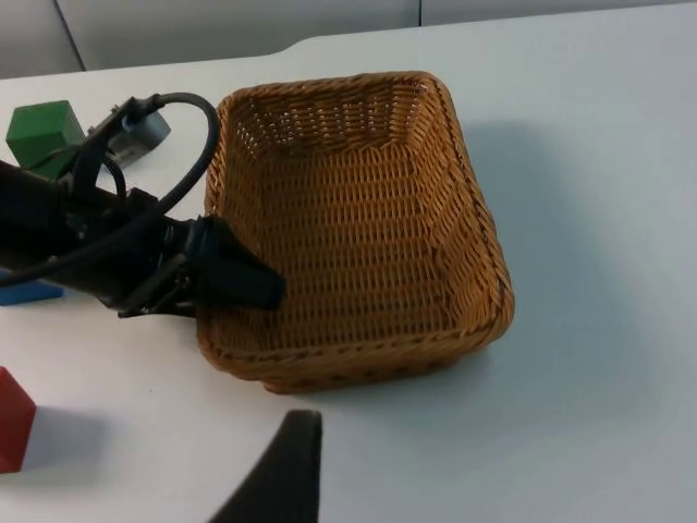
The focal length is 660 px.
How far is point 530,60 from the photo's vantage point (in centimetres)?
69.1

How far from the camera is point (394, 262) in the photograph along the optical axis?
51.7 centimetres

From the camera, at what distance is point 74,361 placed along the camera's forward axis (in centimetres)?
48.5

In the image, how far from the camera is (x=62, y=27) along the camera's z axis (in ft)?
2.539

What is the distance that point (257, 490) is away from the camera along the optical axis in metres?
0.088

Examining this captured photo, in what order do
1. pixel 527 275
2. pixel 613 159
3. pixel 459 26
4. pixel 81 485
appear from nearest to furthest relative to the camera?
pixel 81 485 → pixel 527 275 → pixel 613 159 → pixel 459 26

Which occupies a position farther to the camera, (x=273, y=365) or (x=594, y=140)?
(x=594, y=140)

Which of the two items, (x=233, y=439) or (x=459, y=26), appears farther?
(x=459, y=26)

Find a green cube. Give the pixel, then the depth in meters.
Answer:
[41,134], 0.587 meters

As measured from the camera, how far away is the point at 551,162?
585 millimetres

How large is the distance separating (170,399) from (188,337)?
0.052m

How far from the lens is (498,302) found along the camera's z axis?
0.399m

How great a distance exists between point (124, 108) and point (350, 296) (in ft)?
0.662

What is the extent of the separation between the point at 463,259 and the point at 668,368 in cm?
15.2

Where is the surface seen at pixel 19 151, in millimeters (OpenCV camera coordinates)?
(-291, -114, 595)

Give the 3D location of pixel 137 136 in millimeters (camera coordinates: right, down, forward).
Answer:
(-131, -90, 417)

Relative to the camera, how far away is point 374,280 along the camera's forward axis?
1.661 feet

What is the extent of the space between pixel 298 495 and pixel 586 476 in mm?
359
